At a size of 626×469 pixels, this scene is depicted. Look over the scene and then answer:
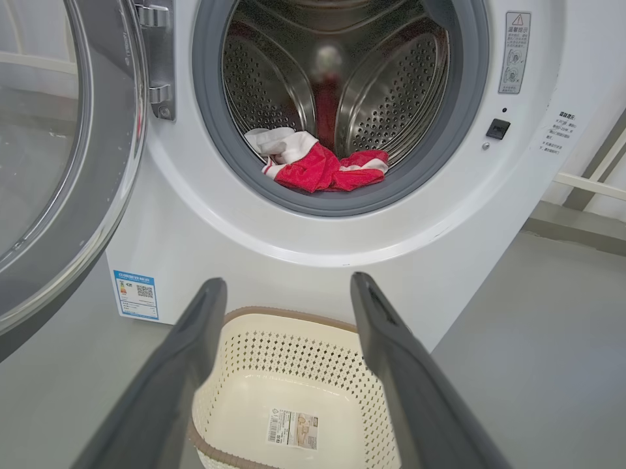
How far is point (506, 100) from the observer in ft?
1.201

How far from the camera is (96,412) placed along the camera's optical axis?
430 mm

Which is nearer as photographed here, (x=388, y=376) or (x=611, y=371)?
(x=388, y=376)

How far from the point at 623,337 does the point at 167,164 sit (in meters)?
1.203

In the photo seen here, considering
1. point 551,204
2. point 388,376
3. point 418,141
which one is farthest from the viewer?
point 551,204

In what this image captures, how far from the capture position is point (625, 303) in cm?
102.5

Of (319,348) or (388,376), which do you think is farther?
(319,348)

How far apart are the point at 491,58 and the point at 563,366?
0.731 meters

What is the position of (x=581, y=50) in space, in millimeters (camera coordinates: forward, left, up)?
(320, -276, 189)

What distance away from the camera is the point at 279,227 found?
0.465 metres

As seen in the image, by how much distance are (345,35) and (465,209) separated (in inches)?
15.37

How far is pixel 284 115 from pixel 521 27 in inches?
17.04

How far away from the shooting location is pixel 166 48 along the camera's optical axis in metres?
0.326

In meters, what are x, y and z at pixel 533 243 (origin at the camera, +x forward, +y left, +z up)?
(1.236, -0.837, -0.036)

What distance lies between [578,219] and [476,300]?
925 millimetres

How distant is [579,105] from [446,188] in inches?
6.46

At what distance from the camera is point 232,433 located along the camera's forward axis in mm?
463

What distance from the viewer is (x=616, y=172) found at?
1.295 meters

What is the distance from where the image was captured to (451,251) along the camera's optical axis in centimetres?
46.3

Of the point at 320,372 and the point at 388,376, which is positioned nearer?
the point at 388,376

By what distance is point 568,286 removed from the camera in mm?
1029

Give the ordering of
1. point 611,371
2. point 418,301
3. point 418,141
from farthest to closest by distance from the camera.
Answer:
point 611,371
point 418,301
point 418,141

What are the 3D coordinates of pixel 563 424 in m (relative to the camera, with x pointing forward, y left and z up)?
(0.605, -0.473, -0.359)
